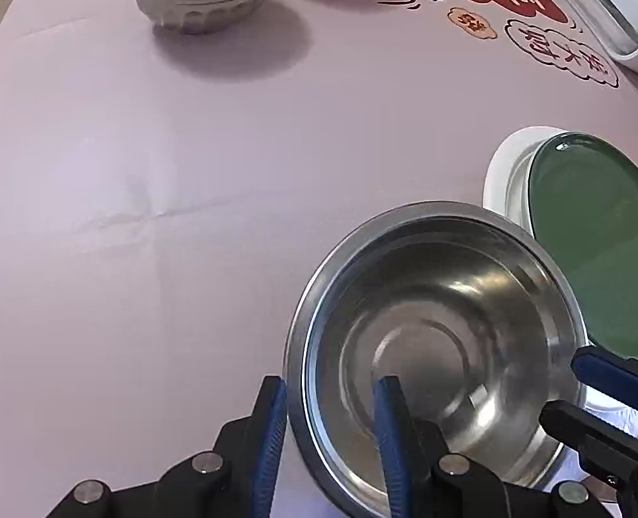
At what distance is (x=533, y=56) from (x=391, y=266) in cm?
34.7

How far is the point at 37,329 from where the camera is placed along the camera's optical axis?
0.172 meters

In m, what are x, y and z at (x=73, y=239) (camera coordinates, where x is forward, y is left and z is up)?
(0.192, 0.137, 0.014)

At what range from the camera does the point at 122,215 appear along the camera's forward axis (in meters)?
0.203

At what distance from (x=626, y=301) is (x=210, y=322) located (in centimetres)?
27.1

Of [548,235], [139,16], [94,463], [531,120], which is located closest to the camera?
[94,463]

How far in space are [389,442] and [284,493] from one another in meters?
0.116

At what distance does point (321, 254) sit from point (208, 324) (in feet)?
0.236

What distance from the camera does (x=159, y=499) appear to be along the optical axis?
0.062m

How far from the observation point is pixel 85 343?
0.176 meters

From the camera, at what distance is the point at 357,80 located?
26.9 centimetres

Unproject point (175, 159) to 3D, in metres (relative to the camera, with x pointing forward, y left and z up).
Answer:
(0.220, 0.085, 0.060)

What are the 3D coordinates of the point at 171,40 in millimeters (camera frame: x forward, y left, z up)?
(251, 110, 166)

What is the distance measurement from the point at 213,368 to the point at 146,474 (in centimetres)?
6.6

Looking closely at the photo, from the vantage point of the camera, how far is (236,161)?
0.744 feet

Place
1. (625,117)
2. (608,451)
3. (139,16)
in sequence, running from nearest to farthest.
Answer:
1. (608,451)
2. (139,16)
3. (625,117)

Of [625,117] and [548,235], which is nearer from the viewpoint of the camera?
[548,235]

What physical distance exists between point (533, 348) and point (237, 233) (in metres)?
0.166

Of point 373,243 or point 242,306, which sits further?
point 242,306

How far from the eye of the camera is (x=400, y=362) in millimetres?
183

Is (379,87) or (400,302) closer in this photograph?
(400,302)

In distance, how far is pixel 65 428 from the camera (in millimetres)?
159

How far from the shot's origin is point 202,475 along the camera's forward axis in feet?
0.235
